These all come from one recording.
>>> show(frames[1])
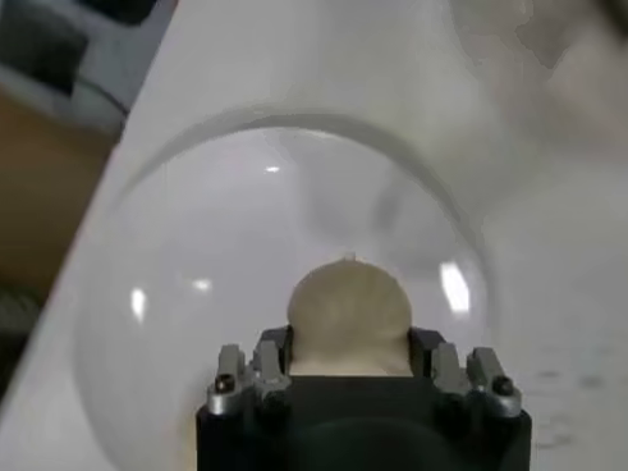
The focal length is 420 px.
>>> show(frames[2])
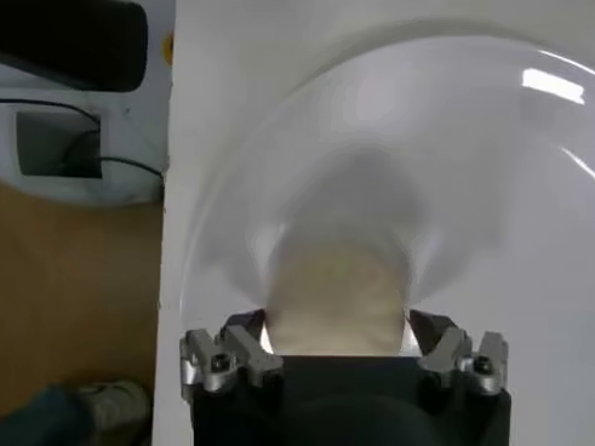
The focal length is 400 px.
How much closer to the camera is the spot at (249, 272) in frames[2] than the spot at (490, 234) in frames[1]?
12.1 cm.
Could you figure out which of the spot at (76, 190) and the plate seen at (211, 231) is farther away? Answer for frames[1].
The spot at (76, 190).
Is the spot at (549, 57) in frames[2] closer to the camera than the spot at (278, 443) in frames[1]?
No.
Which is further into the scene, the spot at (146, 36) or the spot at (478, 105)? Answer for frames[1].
The spot at (146, 36).
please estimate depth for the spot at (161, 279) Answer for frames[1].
Around 35.2 cm.
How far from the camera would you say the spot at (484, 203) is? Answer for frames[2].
Around 23.2 cm.
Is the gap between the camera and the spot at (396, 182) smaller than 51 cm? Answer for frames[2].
Yes.
